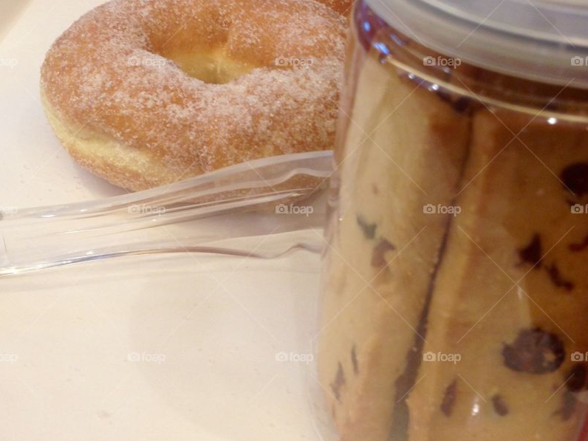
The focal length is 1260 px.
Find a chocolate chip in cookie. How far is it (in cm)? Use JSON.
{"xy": [534, 351], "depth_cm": 27.6}
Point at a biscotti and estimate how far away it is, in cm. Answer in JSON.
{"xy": [386, 246], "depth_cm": 28.2}
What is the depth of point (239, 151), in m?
0.41
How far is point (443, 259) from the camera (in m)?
0.27
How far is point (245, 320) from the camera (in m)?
0.37
